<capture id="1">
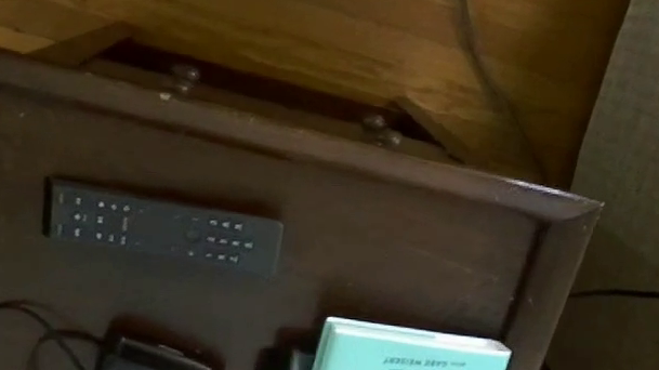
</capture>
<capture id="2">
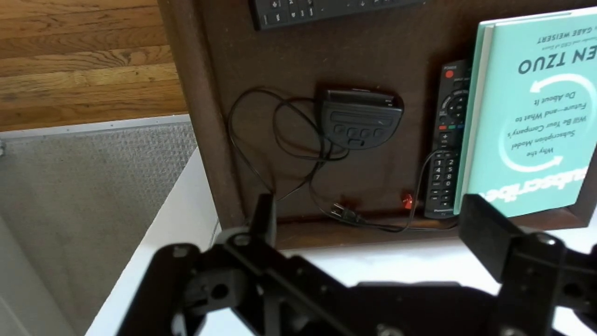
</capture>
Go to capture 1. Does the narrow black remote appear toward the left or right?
Left
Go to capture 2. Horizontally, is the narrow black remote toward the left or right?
Right
